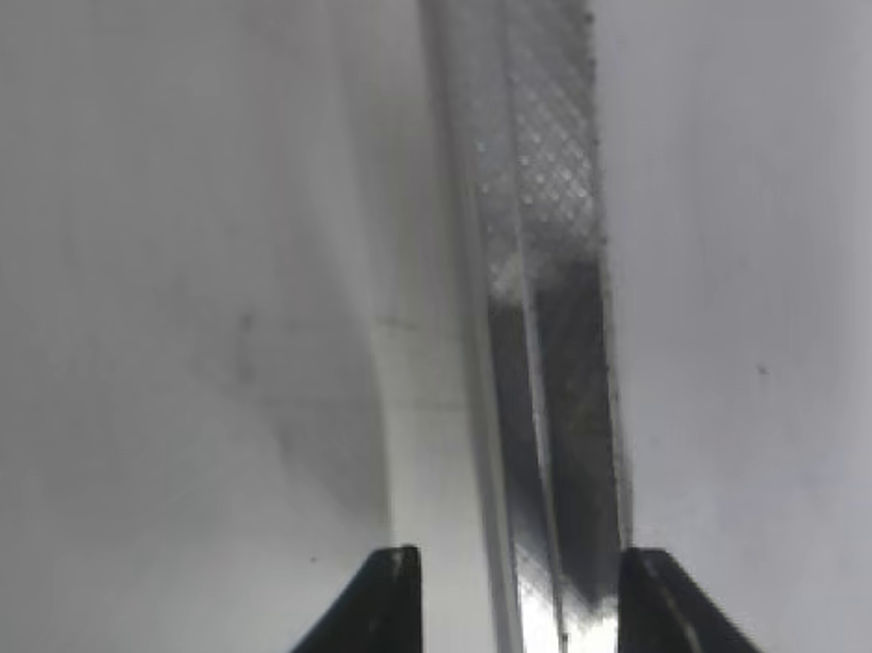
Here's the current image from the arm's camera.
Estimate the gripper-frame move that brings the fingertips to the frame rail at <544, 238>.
Right by 0.2in, up by 1.8in, forward by 0.7in
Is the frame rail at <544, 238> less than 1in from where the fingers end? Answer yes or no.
No
